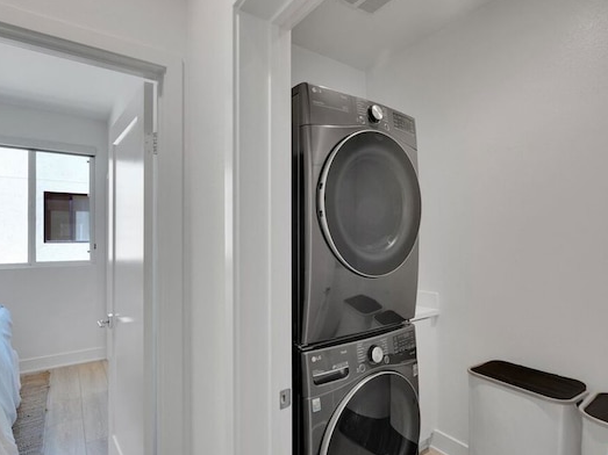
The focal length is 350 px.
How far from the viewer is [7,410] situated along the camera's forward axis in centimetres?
220

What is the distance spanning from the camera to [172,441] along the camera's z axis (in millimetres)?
1318

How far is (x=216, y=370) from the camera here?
43.3 inches

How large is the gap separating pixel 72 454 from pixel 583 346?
298cm

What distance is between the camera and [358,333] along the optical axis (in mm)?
1310

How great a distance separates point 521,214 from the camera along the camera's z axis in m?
1.84

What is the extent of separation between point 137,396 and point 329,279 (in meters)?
0.99

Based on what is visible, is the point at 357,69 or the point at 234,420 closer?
the point at 234,420

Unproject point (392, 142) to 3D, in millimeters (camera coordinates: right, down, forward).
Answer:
(357, -346, 1420)

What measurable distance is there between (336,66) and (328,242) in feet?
5.85

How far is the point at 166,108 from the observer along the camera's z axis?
135cm

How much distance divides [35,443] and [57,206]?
2.39m

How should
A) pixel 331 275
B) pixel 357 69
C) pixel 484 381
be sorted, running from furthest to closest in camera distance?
pixel 357 69 > pixel 484 381 > pixel 331 275

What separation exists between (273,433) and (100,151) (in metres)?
3.87

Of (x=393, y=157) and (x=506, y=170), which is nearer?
(x=393, y=157)

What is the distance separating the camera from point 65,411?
2.71 metres

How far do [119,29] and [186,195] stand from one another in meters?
0.64

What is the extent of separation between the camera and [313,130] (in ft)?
3.80

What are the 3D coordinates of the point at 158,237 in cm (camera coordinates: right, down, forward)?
(-57, 4, 134)

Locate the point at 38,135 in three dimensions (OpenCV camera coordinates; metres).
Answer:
(-2.75, -0.96, 3.49)

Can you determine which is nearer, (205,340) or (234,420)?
(234,420)

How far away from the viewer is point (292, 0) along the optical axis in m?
0.93

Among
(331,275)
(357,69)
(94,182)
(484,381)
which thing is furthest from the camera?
(94,182)
